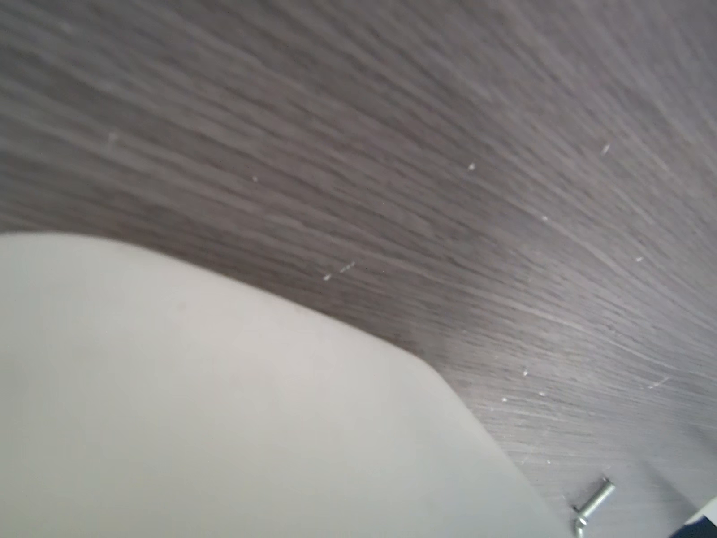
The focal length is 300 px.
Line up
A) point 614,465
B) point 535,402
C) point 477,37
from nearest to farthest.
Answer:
1. point 477,37
2. point 535,402
3. point 614,465

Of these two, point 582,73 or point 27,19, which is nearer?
point 27,19

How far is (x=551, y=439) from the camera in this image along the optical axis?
15.6 cm

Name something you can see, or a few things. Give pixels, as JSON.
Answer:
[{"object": "blurred white storage box", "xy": [178, 395]}]

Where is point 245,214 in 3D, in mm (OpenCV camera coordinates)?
(-24, -11, 61)

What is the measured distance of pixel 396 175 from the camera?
6.8 cm

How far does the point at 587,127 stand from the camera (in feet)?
0.259

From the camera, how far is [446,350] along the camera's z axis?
100 mm

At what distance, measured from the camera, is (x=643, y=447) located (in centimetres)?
20.7

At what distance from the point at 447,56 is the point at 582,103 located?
0.126 ft

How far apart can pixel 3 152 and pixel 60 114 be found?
0.036 ft

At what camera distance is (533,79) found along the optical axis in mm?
68

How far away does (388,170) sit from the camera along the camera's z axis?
2.63 inches

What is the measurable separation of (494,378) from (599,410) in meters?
0.083

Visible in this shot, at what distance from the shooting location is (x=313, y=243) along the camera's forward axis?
6.8cm

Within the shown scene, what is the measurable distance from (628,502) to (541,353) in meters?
0.242

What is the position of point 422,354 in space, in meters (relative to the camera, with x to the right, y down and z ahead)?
(0.020, 0.025, 0.097)

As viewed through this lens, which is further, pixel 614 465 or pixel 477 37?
pixel 614 465
